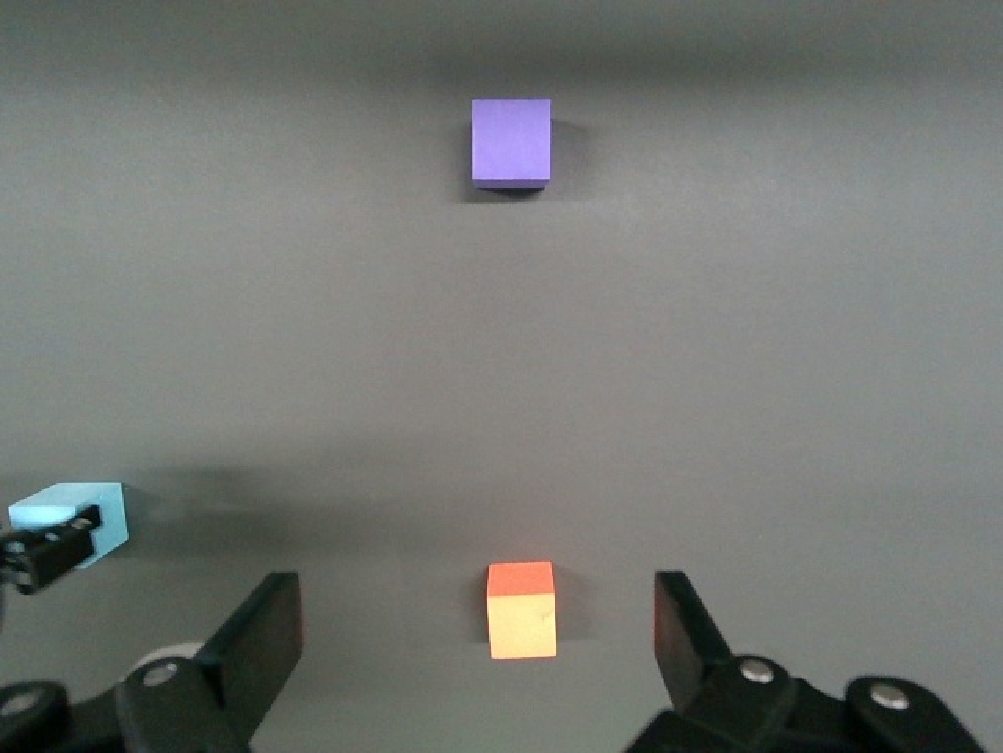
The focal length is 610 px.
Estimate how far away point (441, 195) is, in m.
0.535
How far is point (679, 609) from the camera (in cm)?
12.8
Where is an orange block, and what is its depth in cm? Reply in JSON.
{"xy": [522, 607], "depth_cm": 54.5}
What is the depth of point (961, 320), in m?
0.551
